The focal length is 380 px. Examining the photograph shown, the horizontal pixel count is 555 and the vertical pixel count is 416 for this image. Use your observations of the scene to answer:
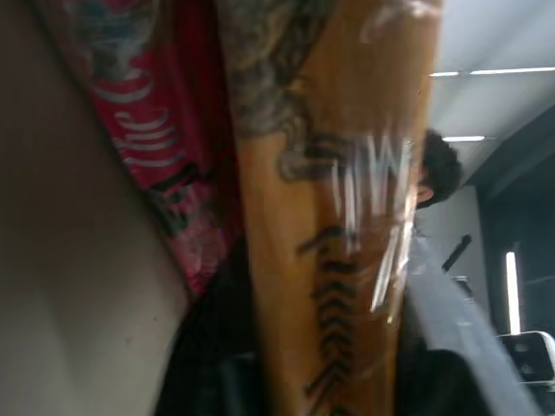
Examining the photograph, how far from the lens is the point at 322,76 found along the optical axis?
5.2cm

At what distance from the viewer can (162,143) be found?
85mm

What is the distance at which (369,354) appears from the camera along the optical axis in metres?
0.059

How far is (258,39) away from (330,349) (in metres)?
0.046

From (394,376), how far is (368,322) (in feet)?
0.035

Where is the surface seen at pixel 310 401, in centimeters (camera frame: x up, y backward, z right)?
(-3.1, -6.1, 0.5)

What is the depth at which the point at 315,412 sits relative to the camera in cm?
6.1

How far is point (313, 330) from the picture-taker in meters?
0.058

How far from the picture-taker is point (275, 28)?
4.9 cm

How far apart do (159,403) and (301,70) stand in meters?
0.053

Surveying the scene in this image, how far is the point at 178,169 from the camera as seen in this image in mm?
90

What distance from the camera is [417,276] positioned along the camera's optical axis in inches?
2.54

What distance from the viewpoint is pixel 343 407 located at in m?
0.062

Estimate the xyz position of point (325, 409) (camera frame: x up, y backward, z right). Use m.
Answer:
(-0.033, -0.062, 0.008)

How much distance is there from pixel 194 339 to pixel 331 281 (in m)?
0.023

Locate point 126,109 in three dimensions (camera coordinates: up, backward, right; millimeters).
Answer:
(20, -79, -31)
